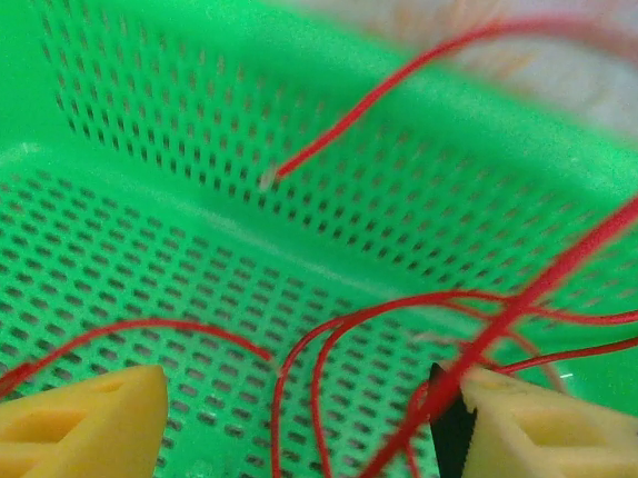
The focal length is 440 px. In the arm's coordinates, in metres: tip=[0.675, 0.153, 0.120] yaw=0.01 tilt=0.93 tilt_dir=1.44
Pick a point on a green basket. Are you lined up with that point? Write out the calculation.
Green basket: at (159, 122)
Going straight down, the gripper lands at: (252, 410)
Gap right in the image ≈ -0.046 m
Gap up in the image ≈ 0.104 m
Image right, in the arm's axes = (cos(yaw), sin(yaw)) = (cos(0.01), sin(0.01)) = (1.000, 0.010)
Image up, in the arm's axes = (-sin(yaw), cos(yaw)) = (-0.010, 1.000)
Move = gap right × image right + gap up × image up = -0.046 × (1.000, 0.010) + 0.104 × (-0.010, 1.000) = (-0.047, 0.104) m
New position = tip + move = (0.675, 0.153) + (-0.047, 0.104) = (0.628, 0.257) m
Length of the move = √((-0.047)² + 0.104²) = 0.114 m
Lined up (within 0.02 m)? 0.114 ≥ 0.02, so no
